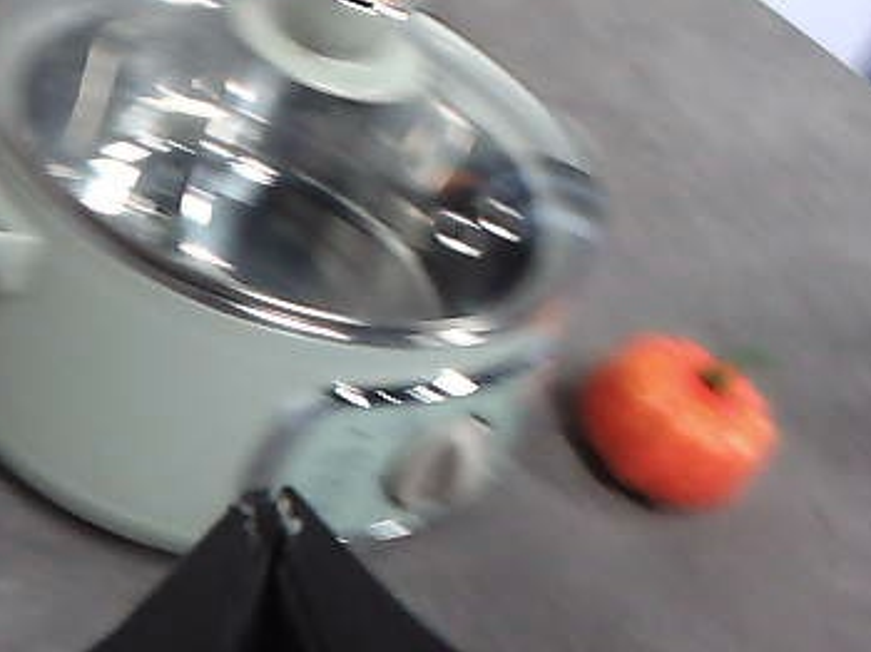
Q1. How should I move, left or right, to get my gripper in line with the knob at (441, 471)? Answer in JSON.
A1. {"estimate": "right"}

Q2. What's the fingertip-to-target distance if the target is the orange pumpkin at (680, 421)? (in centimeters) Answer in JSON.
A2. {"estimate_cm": 40.4}

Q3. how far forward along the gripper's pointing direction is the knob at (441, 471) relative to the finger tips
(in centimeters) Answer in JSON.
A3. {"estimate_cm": 21.1}

